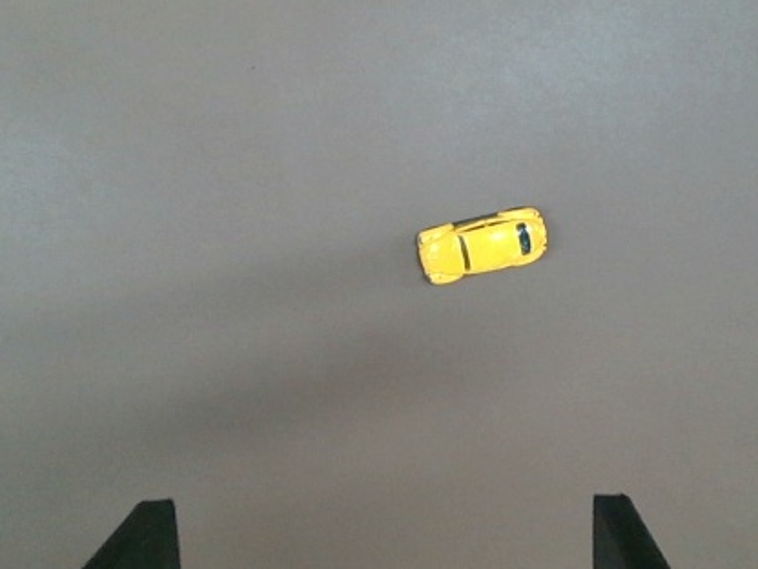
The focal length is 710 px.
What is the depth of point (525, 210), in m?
0.586
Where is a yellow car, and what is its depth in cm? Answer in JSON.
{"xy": [500, 239], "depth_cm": 57.2}
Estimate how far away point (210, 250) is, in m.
0.612
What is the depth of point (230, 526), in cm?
65.1
